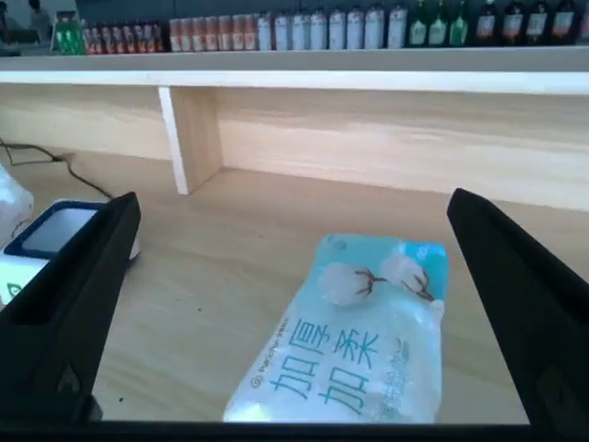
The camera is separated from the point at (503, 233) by 10 cm.
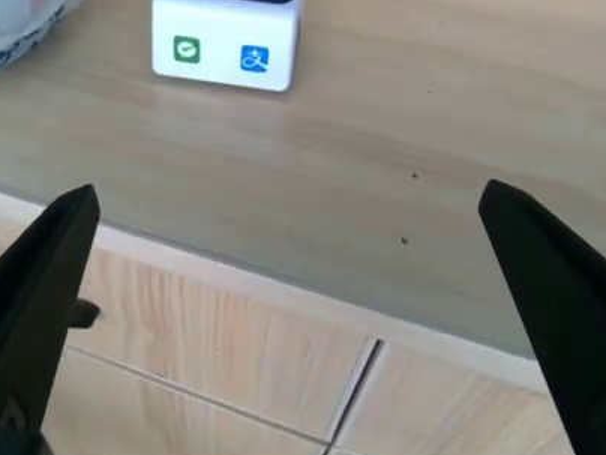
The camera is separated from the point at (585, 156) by 29 cm.
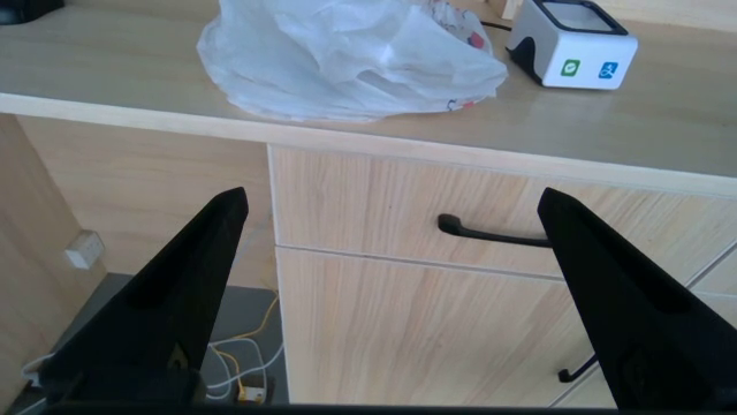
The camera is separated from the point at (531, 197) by 33 cm.
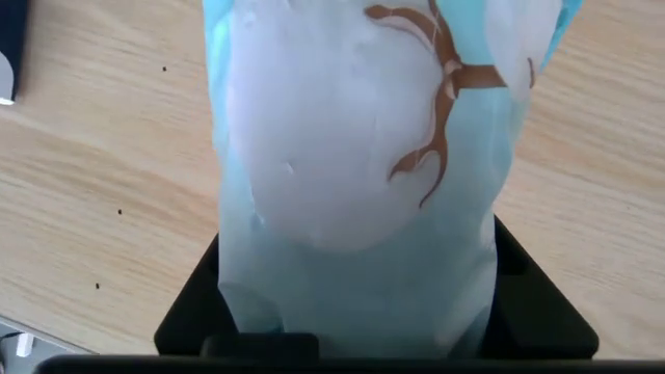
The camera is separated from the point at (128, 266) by 22 cm.
